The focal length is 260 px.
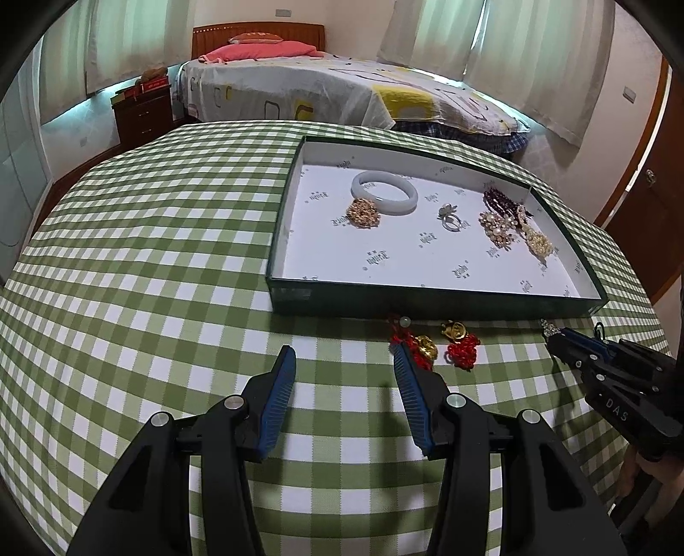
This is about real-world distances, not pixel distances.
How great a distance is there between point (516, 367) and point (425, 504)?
0.380 ft

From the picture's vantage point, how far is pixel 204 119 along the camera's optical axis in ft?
3.73

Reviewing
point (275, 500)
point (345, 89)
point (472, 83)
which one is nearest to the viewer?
point (275, 500)

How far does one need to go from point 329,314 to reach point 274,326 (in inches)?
1.35

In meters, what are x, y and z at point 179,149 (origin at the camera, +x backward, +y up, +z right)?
(-0.296, 0.206, -0.250)

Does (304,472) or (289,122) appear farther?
(289,122)

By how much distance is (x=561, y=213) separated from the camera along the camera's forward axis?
36.6cm

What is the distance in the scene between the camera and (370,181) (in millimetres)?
273

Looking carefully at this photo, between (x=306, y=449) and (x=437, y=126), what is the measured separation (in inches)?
30.95

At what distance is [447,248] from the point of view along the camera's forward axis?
22.1 centimetres

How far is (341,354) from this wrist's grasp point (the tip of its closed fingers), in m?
0.02

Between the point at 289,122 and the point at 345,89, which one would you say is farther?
the point at 345,89

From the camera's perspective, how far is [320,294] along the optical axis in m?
0.14

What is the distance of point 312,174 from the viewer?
0.27m

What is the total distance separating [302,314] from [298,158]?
0.16 meters

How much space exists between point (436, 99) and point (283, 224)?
679 mm

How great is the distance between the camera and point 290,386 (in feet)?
0.35

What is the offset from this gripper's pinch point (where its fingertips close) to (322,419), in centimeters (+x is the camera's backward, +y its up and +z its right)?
(0.7, -3.4, -1.2)

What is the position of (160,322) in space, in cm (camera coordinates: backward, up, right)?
(-13.9, -2.4, -12.2)

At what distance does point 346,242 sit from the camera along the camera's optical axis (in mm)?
205

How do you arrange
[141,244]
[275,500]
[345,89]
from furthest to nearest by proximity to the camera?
[345,89] > [141,244] > [275,500]

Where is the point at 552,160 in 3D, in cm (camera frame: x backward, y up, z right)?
(-115.4, 82.0, 134.4)

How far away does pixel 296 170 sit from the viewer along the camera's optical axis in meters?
0.24

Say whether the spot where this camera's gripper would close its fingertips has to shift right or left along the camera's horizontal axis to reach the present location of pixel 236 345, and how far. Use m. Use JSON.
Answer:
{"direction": "left", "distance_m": 0.064}

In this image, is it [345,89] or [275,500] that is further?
[345,89]

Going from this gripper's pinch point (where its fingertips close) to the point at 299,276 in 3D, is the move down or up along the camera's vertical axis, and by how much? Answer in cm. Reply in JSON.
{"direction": "up", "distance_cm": 4.1}

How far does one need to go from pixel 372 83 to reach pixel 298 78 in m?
0.24
